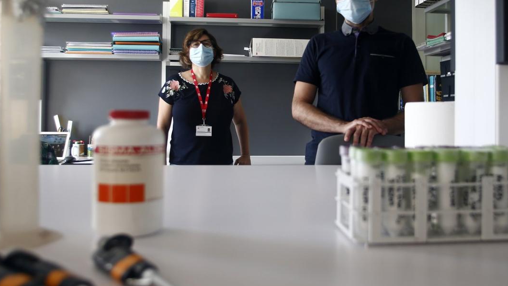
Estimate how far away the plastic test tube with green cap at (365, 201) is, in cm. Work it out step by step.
Edges: (364, 148), (370, 243)
Real size ≈ 11.9 cm
Size in pixels = √((370 − 364)² + (243 − 148)²) = 95 px
Focal length ≈ 420 px
Depth = focal length × real size ÷ size in pixels = 420 × 11.9 ÷ 95 = 52.6 cm
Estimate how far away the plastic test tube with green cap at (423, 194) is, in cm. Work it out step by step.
Edges: (420, 148), (424, 240)
Real size ≈ 11.8 cm
Size in pixels = √((424 − 420)² + (240 − 148)²) = 92 px
Depth = focal length × real size ÷ size in pixels = 420 × 11.8 ÷ 92 = 53.9 cm
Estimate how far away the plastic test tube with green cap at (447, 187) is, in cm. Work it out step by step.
Edges: (446, 148), (449, 234)
Real size ≈ 11.1 cm
Size in pixels = √((449 − 446)² + (234 − 148)²) = 86 px
Depth = focal length × real size ÷ size in pixels = 420 × 11.1 ÷ 86 = 54.2 cm
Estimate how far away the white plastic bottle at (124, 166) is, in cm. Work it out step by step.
Edges: (130, 109), (130, 236)
Real size ≈ 15.8 cm
Size in pixels = 236 − 109 = 127 px
Depth = focal length × real size ÷ size in pixels = 420 × 15.8 ÷ 127 = 52.3 cm
